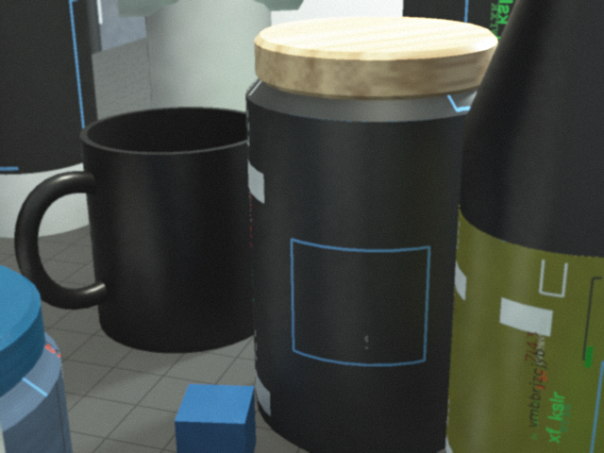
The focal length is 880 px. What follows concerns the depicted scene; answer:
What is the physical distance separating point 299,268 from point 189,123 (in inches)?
6.84

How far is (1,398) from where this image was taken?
211 mm

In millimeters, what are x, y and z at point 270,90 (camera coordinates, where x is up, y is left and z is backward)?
(45, 10, -288)

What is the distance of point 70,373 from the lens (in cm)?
38.1

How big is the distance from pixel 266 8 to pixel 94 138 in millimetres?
159

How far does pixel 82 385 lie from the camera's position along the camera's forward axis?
37.1 cm

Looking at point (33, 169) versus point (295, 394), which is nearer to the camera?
point (295, 394)

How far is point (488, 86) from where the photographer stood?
0.701 ft

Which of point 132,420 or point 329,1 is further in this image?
point 329,1

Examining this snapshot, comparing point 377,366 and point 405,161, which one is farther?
point 377,366

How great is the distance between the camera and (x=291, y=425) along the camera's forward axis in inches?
12.51

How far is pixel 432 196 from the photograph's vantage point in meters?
0.277

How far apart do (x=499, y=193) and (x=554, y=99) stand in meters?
0.026

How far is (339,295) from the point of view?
28.9 centimetres

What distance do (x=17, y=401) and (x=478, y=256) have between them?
4.69 inches

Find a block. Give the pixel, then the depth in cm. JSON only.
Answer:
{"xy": [216, 420], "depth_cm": 30.2}

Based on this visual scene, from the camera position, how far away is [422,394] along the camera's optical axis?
0.303 metres

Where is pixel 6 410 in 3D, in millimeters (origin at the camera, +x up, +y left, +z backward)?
(-44, 71, -210)
